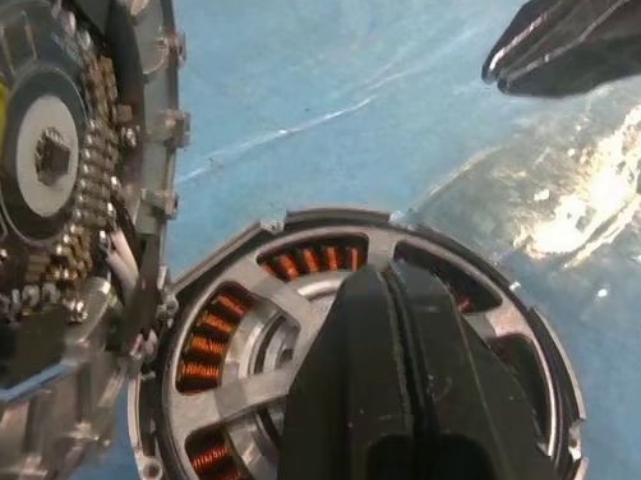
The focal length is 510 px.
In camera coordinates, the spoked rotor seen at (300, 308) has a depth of 0.118m.
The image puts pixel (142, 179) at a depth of 0.099m.
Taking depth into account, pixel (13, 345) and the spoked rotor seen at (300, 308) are 0.063m apart.
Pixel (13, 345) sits 0.066m from the camera.
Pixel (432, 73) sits 0.267m from the camera.
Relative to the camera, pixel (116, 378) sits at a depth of 0.089m.
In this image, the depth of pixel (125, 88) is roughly 0.088m.
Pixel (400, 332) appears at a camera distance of 0.071m.
